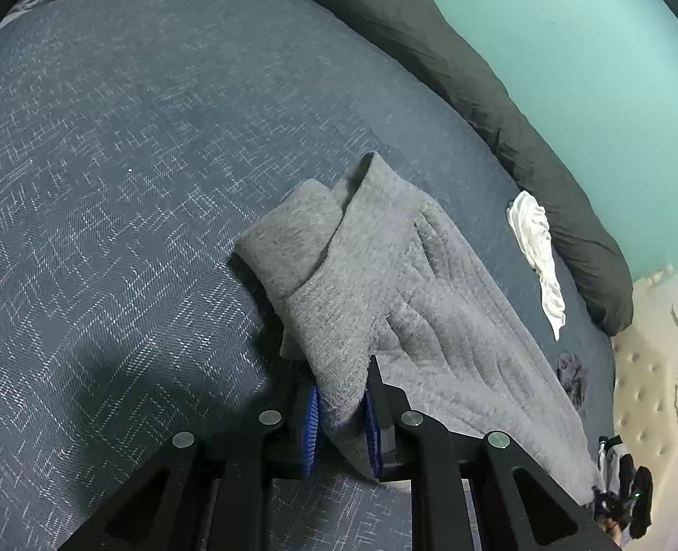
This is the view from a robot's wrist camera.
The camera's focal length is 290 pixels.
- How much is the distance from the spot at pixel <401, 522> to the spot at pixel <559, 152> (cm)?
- 120.8 centimeters
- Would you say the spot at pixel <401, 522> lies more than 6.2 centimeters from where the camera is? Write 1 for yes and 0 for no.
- 1
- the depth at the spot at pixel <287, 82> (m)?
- 0.260 meters
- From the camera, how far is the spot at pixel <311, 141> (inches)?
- 9.2 inches
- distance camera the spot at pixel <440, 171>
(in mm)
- 390 millimeters
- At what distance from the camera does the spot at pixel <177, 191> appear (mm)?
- 141 millimeters
